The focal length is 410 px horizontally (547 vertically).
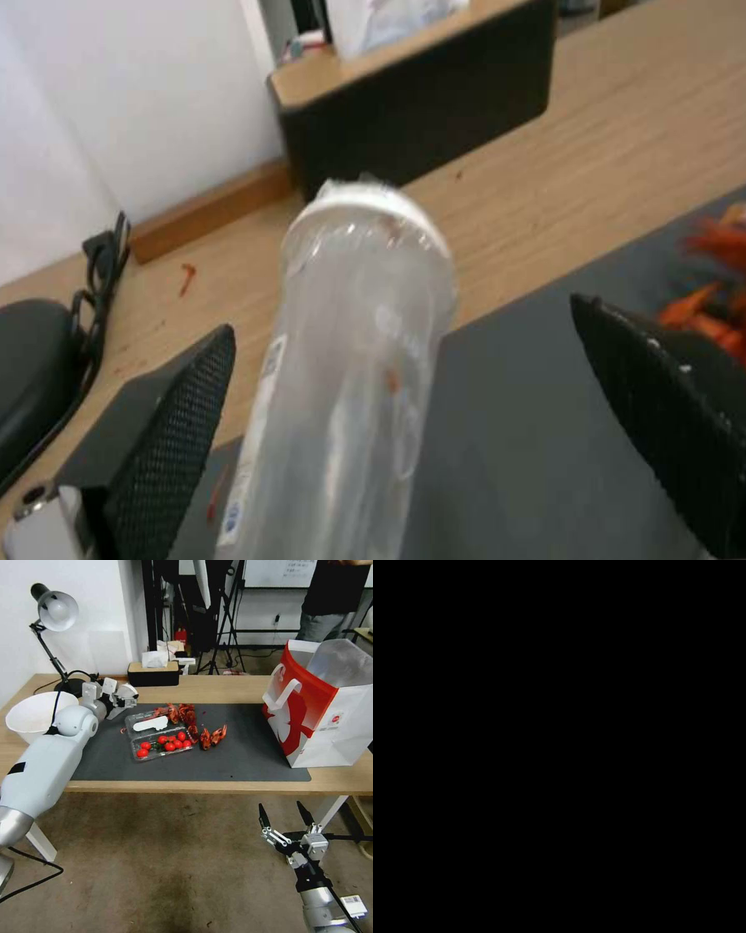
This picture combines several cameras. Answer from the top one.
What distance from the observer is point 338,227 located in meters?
0.195

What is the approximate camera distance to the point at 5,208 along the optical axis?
14.61 inches

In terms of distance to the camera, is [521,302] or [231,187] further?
[231,187]

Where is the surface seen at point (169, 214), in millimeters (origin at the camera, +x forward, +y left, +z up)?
(371, 189, 45)

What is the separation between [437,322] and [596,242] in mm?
152

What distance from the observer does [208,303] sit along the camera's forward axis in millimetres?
335

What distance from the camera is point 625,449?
0.188m

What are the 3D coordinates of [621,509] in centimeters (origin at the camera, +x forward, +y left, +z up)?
(17.3, -10.6, -7.4)

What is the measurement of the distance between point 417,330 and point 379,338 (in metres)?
0.019

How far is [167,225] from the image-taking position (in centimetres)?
37.1

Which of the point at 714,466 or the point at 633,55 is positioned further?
the point at 633,55

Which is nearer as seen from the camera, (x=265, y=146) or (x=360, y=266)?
(x=360, y=266)

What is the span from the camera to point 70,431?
28.2cm

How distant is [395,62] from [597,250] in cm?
17.9

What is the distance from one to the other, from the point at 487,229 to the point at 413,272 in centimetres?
14.3

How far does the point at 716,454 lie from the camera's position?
0.235ft

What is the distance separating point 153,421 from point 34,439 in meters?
0.277

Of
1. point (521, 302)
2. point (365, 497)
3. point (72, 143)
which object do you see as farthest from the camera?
point (72, 143)

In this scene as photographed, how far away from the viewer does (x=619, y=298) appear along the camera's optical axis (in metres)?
0.241

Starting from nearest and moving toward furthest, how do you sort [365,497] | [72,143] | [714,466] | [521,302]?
[714,466] < [365,497] < [521,302] < [72,143]

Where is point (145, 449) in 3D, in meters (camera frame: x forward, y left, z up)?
(0.077, 0.044, -0.025)

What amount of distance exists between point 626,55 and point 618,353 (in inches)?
16.15

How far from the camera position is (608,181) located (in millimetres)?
306
